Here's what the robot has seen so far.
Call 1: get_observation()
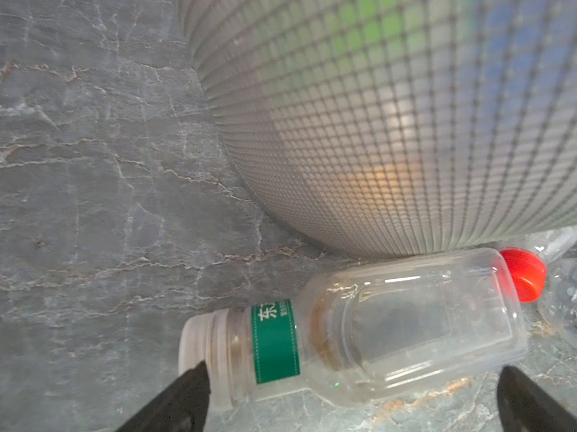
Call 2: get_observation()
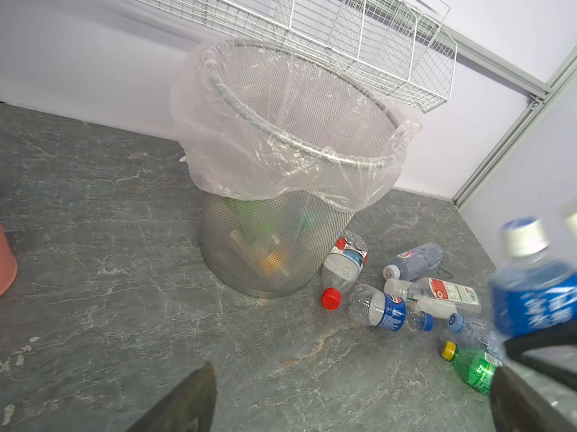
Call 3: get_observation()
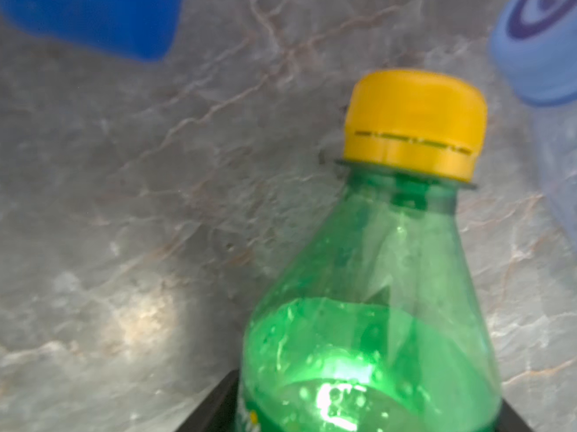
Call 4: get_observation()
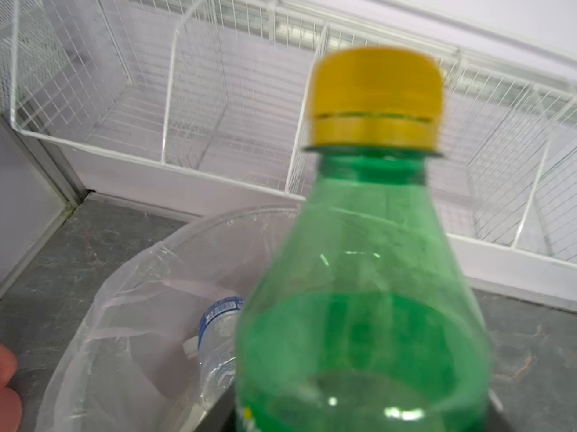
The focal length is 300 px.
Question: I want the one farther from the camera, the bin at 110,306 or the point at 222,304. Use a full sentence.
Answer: Of the two, the bin at 110,306 and the point at 222,304, the farther is the point at 222,304.

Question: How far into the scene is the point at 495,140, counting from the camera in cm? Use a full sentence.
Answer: The point at 495,140 is at a depth of 34.9 centimeters.

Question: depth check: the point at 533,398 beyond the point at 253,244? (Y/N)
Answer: Y

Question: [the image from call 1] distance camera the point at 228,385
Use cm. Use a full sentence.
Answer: From where the picture was taken, the point at 228,385 is about 13.1 centimeters away.

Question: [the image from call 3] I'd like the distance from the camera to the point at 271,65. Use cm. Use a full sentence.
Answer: The camera sees the point at 271,65 at a depth of 8.5 centimeters.

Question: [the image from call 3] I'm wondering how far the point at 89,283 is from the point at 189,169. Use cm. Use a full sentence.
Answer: In the real scene, the point at 189,169 and the point at 89,283 are separated by 4.0 centimeters, point to point.

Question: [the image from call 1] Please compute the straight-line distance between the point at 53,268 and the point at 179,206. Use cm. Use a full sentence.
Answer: Taking depth into account, the point at 53,268 and the point at 179,206 are 6.5 centimeters apart.

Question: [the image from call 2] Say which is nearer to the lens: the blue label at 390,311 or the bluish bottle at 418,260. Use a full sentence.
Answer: Depth-wise, of the blue label at 390,311 and the bluish bottle at 418,260, the nearer is the blue label.

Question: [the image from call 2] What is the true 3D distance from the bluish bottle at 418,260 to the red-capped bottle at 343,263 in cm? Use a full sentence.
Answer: The actual distance between the bluish bottle at 418,260 and the red-capped bottle at 343,263 is close to 18.6 centimeters.

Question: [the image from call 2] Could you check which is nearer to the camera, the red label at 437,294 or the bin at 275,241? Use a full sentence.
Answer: Between the red label at 437,294 and the bin at 275,241, the one closer to the camera is the bin.

